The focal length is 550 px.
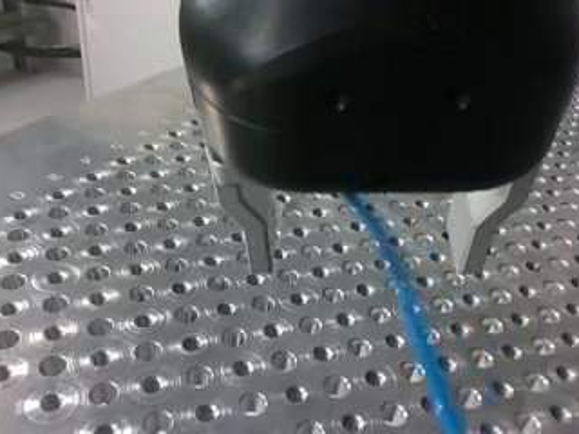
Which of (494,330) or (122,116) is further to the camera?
(122,116)

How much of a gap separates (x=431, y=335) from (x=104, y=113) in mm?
226

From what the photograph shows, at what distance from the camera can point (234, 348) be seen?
0.189 metres

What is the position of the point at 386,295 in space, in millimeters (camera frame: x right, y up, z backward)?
(39, -32, -219)

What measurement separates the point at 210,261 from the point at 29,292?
0.065m

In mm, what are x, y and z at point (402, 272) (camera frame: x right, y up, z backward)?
(48, -24, -232)

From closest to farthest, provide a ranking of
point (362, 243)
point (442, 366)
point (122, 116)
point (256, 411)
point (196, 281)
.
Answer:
point (256, 411) → point (442, 366) → point (196, 281) → point (362, 243) → point (122, 116)

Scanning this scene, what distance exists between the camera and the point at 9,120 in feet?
5.545

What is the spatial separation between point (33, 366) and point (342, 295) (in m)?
0.110

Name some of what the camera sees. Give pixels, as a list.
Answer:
- blue cable (406, 299)

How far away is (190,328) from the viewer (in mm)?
195

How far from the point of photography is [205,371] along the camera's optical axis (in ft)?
0.591

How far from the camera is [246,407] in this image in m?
0.169

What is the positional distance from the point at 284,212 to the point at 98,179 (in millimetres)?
89

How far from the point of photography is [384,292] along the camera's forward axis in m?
0.221

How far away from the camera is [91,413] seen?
6.43 inches

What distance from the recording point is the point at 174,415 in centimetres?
16.5

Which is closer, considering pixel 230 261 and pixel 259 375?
pixel 259 375
